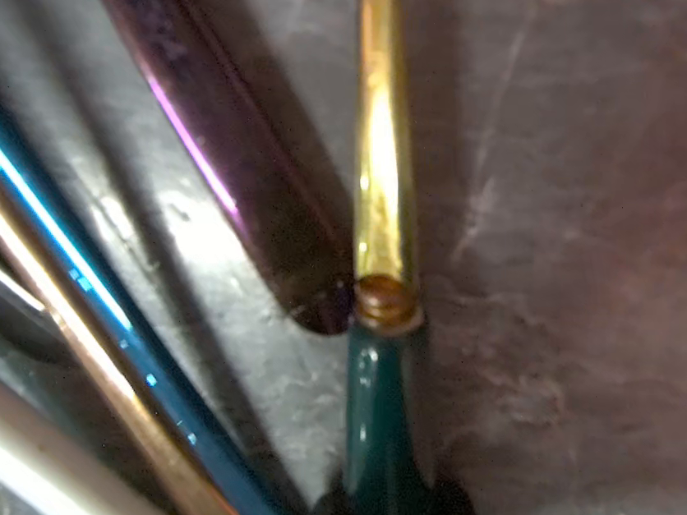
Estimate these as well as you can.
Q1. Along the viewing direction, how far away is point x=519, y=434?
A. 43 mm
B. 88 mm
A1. B. 88 mm

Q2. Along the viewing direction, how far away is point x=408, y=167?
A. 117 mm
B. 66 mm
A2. B. 66 mm

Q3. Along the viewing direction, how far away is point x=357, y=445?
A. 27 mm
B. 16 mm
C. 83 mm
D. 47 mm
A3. C. 83 mm

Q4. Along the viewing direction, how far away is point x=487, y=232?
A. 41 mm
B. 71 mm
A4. B. 71 mm

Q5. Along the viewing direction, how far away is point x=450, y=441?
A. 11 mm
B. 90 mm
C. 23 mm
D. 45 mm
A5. B. 90 mm

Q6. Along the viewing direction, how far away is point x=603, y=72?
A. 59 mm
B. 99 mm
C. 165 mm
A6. A. 59 mm

